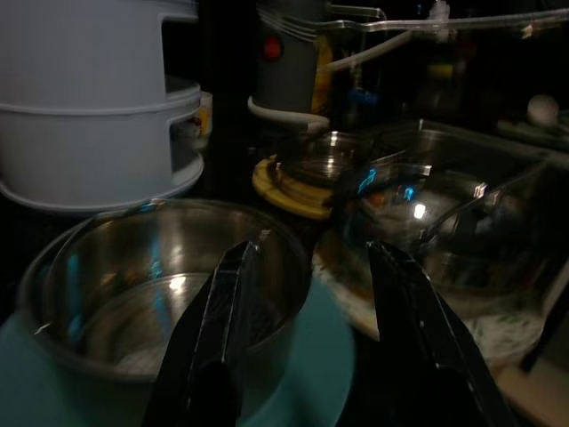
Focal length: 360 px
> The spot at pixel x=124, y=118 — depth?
35.2cm
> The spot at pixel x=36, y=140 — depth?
34.2cm
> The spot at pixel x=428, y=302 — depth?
7.7cm
